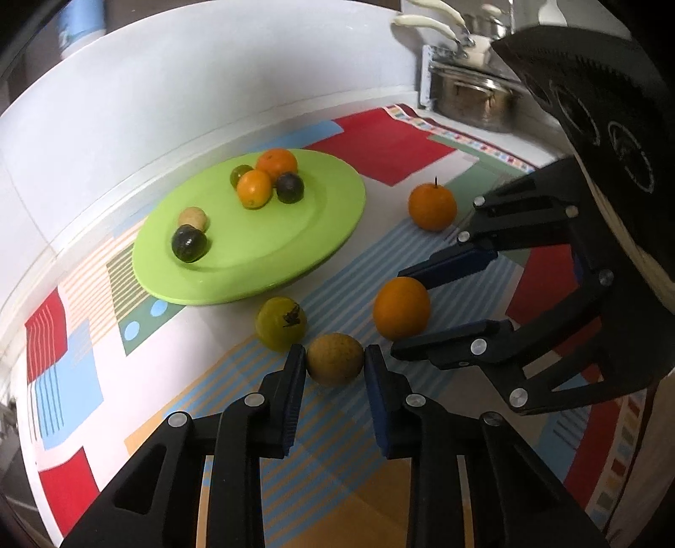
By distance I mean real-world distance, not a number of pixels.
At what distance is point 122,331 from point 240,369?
0.383 ft

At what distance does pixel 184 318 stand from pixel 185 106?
245mm

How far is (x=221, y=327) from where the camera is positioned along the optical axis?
152 millimetres

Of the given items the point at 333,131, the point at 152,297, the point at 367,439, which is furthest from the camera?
the point at 333,131

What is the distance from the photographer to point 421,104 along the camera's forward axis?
0.46 metres

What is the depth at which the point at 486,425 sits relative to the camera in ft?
0.20

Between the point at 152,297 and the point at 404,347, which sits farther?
the point at 152,297

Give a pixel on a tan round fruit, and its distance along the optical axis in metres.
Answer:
(334,365), 0.108 metres

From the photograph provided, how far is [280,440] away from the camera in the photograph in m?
0.06

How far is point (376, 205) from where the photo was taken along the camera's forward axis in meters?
0.22

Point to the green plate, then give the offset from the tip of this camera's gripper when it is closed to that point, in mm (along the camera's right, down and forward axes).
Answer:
(295, 245), offset (-27, -64, 48)

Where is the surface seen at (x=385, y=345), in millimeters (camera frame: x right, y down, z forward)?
(29, 33, 140)

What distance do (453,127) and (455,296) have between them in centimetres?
41.4

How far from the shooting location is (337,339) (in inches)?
4.56

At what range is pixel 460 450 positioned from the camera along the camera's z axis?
62 mm

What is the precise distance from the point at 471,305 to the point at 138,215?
334mm

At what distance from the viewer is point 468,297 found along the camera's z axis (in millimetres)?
155

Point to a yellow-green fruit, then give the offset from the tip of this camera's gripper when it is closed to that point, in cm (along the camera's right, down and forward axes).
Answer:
[281,323], offset (-2.6, -1.6, -0.5)

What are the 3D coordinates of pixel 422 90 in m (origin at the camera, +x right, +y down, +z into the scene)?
(0.194, -0.432, 0.428)

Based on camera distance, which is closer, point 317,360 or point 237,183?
point 317,360

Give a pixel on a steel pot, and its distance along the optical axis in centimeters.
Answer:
(477, 101), 35.6 centimeters
